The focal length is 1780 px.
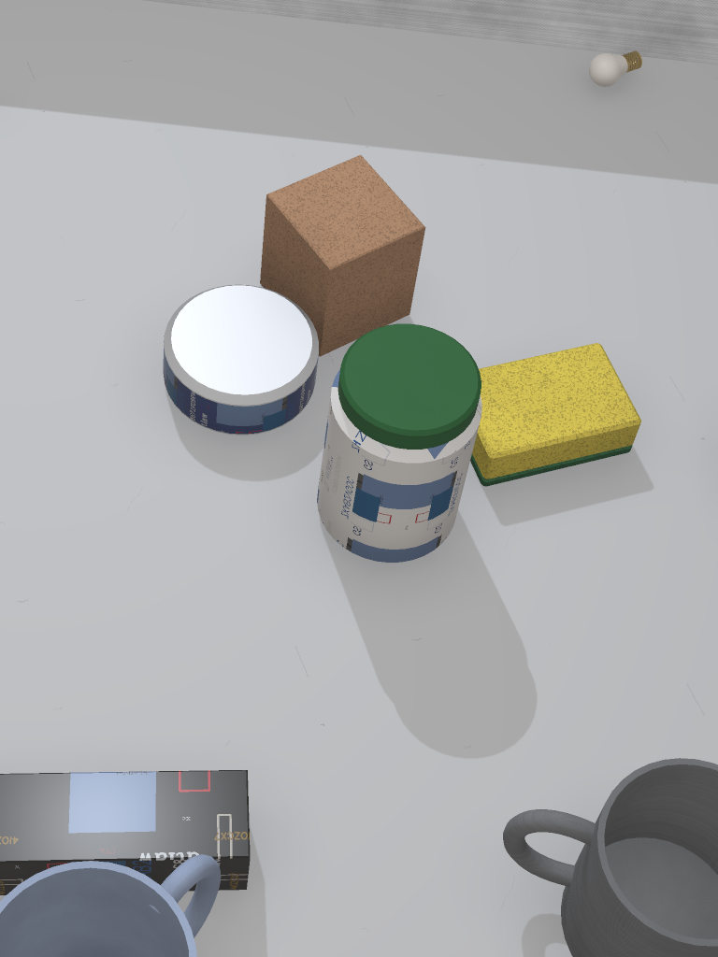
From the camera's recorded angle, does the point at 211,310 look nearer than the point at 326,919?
No

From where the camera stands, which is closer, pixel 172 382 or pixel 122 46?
pixel 172 382

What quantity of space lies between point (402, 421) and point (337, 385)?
0.155 ft

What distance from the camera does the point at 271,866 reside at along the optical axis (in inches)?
32.86

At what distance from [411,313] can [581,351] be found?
0.349ft

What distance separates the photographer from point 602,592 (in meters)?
0.94

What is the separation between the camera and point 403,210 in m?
0.98

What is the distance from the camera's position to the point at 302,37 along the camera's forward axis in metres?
1.17

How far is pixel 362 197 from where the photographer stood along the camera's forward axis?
3.225 feet

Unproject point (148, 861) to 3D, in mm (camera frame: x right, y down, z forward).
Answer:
(-94, 171, 792)

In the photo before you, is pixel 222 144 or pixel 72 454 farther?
pixel 222 144

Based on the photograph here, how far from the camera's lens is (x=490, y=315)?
104.3 cm

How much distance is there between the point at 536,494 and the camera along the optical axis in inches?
38.26

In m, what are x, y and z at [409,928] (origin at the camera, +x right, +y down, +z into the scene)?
(0.024, 0.209, 0.824)

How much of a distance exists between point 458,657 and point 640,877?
0.471ft

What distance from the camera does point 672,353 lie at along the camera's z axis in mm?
1039

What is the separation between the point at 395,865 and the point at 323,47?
56.7 centimetres
